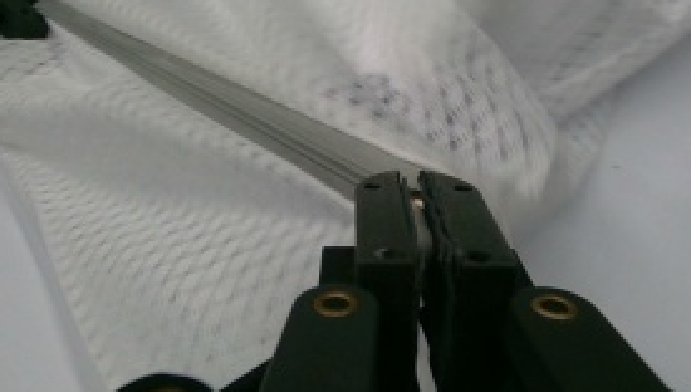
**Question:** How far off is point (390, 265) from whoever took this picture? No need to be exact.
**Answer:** approx. 7 cm

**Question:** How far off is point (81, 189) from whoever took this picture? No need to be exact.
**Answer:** approx. 22 cm

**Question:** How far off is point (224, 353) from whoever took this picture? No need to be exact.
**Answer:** approx. 16 cm

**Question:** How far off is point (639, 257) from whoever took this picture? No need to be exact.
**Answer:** approx. 18 cm

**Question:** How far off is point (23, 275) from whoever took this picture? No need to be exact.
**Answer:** approx. 20 cm

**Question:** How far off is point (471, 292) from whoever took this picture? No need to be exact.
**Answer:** approx. 7 cm

